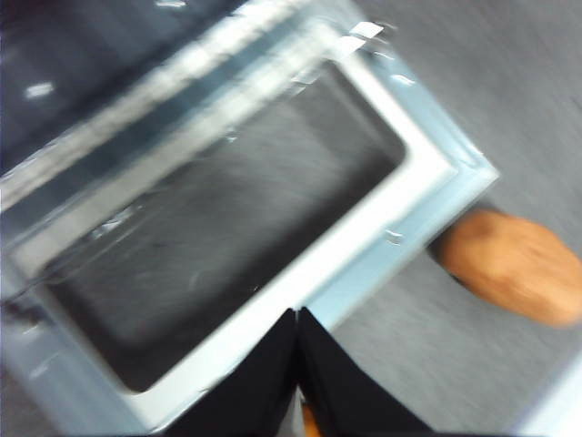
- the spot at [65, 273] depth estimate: 26.5 centimetres
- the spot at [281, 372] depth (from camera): 9.1 centimetres
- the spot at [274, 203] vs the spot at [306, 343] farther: the spot at [274, 203]
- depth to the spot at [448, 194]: 27.0 centimetres
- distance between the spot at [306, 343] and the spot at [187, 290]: 19.4 centimetres
